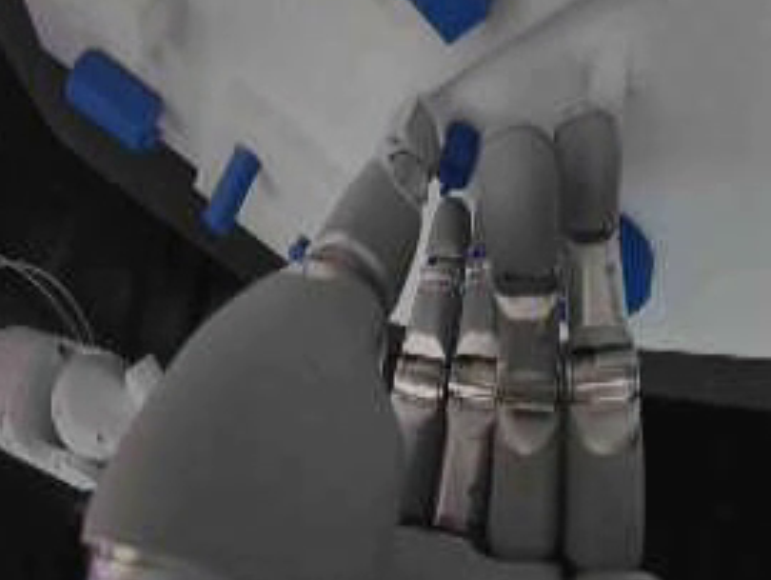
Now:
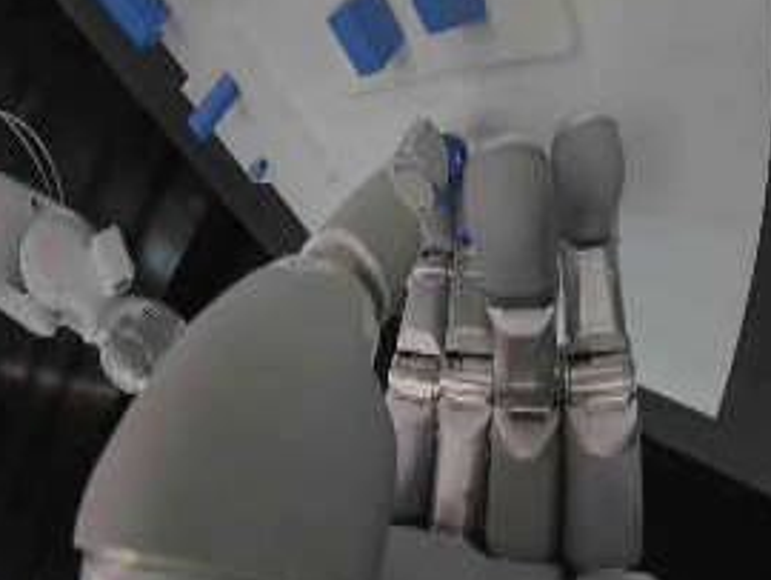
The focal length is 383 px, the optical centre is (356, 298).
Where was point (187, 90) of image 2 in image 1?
[199, 185]
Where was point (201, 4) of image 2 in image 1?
[191, 71]
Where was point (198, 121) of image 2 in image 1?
[214, 215]
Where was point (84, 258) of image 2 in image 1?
[120, 396]
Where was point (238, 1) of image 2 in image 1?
[234, 42]
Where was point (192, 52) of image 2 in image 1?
[195, 138]
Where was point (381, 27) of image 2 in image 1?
out of view
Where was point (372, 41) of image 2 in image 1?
out of view
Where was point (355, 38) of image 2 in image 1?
out of view
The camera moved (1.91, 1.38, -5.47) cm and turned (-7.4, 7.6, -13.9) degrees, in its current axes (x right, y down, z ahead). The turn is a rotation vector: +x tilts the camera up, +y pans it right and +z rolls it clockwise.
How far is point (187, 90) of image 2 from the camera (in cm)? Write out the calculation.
In image 1: (199, 185)
Lens distortion: too large to triangulate
Depth by eye ~ 30.2 cm
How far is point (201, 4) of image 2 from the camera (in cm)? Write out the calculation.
In image 1: (191, 71)
Lens distortion: too large to triangulate
Depth by eye ~ 20.1 cm
